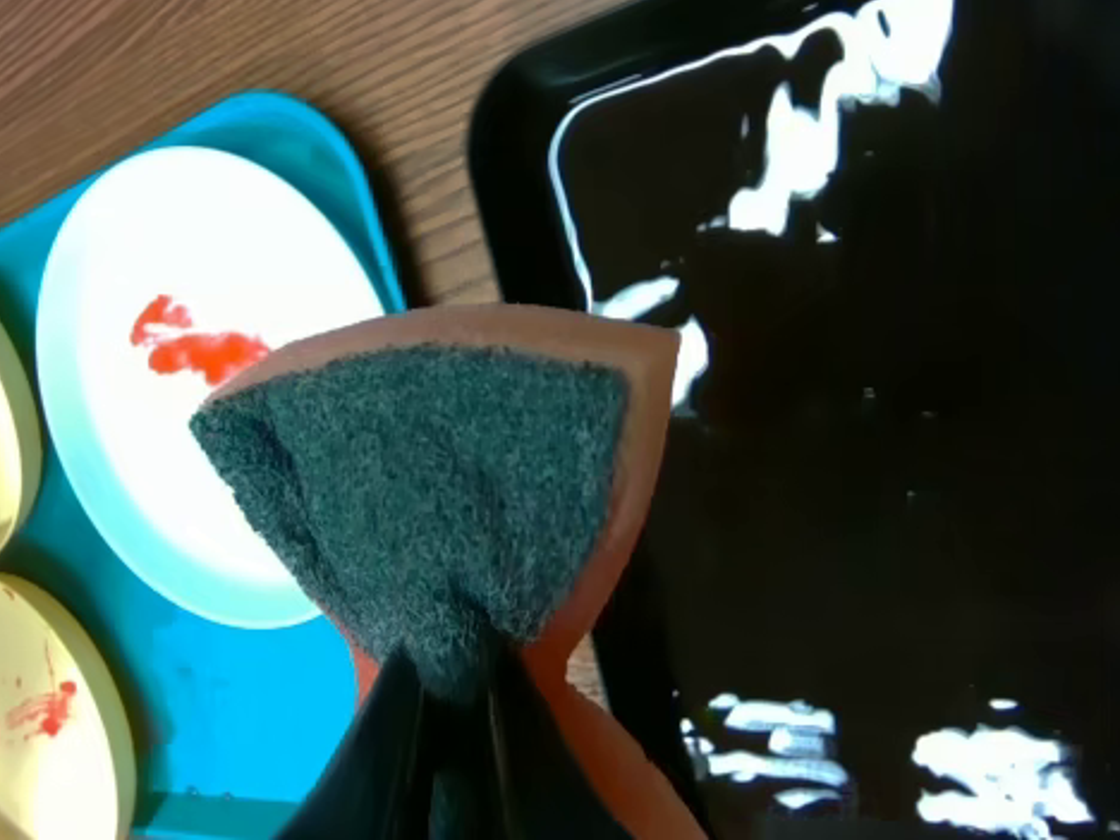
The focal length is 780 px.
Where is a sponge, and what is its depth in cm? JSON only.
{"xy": [415, 458], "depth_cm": 8.9}
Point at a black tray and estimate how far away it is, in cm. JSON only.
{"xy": [934, 539], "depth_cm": 21.0}
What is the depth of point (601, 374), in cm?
8.6
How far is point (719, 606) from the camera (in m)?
0.242
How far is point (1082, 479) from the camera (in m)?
0.191
